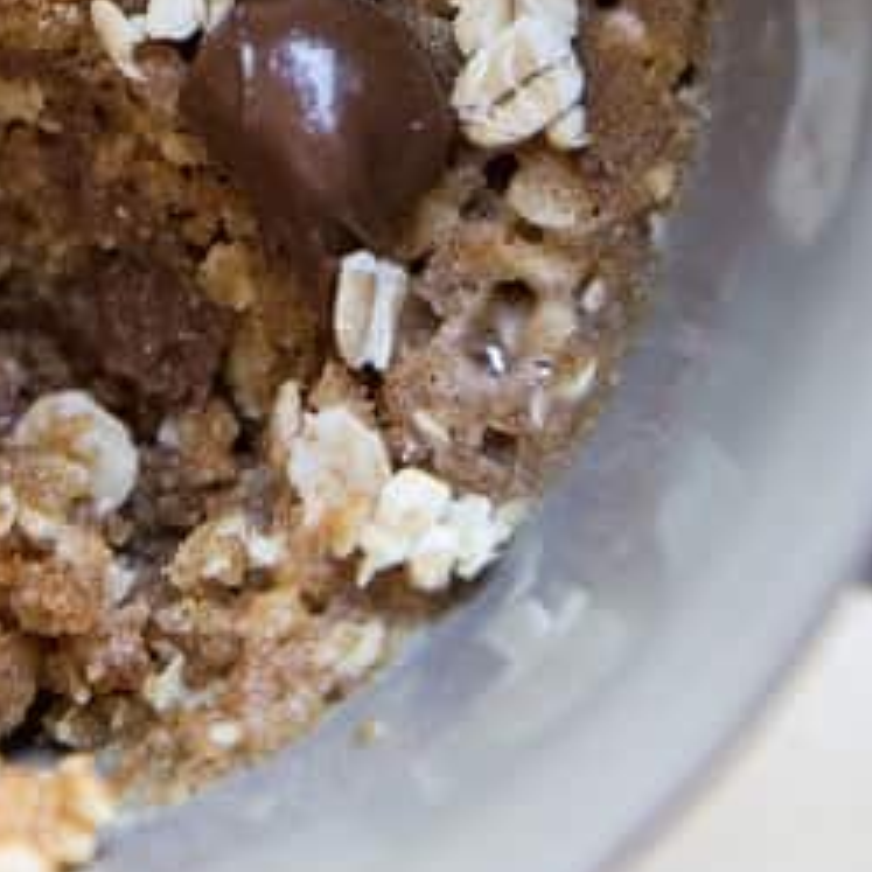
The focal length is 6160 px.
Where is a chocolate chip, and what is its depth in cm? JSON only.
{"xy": [323, 117], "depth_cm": 28.5}
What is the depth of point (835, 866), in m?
0.311
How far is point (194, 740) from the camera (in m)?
0.283
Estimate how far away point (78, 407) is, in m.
0.302
